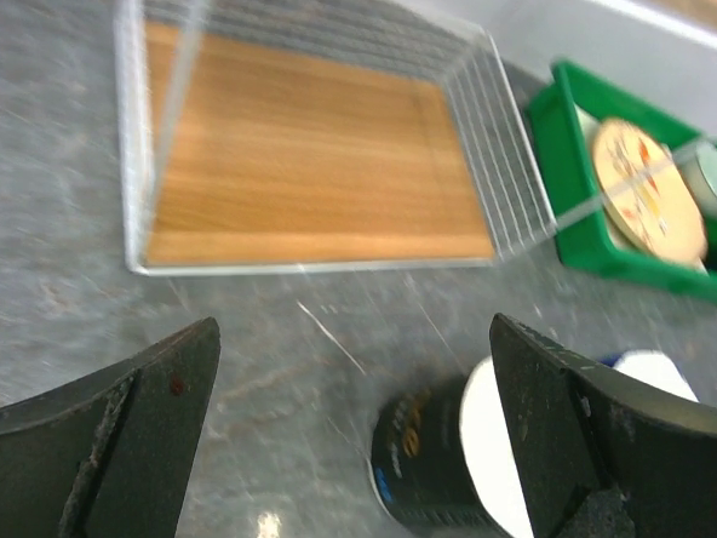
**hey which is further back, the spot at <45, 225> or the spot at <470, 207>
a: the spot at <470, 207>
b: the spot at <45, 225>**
a

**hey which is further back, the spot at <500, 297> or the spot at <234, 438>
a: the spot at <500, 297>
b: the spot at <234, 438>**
a

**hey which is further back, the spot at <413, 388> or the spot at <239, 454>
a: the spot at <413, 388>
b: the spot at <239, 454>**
a

